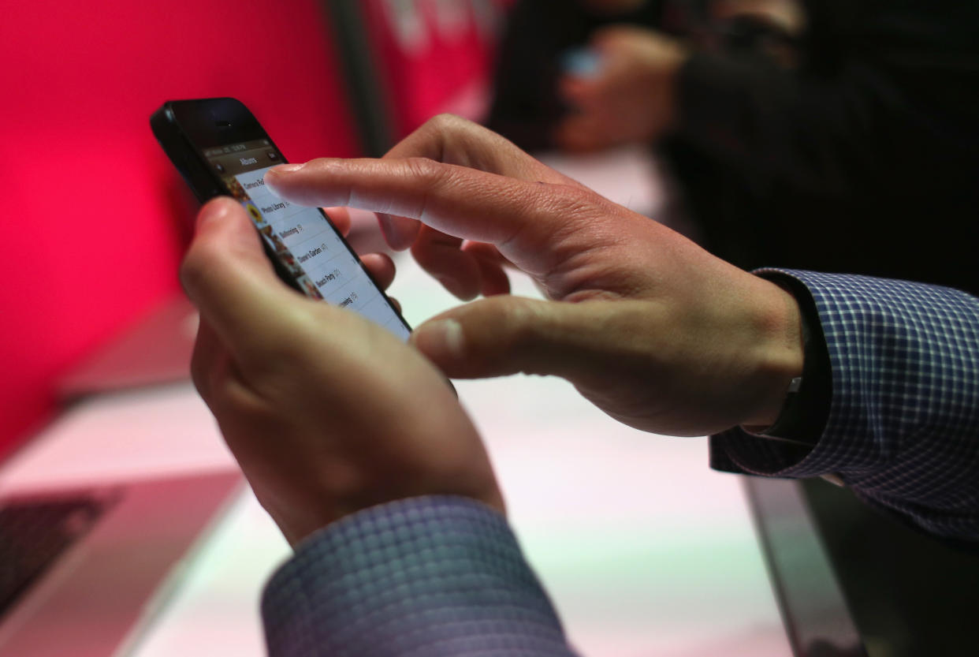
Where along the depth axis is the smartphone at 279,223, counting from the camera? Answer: 0.300 metres from the camera.
